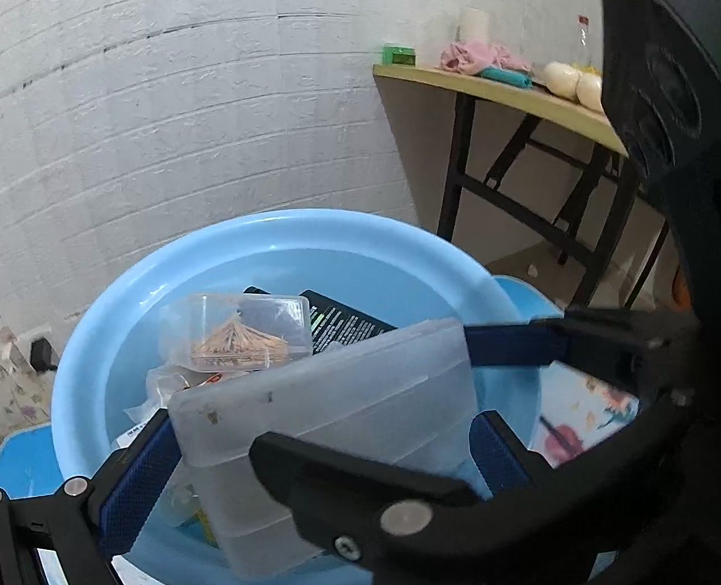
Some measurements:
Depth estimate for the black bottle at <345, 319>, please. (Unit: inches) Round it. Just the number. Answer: 9
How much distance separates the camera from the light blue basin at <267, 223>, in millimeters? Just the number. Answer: 256
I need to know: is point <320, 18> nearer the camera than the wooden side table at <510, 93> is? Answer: no
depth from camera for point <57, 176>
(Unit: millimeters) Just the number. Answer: 396
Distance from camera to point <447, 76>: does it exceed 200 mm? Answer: yes
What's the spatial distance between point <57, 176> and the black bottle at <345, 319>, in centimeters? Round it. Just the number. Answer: 57
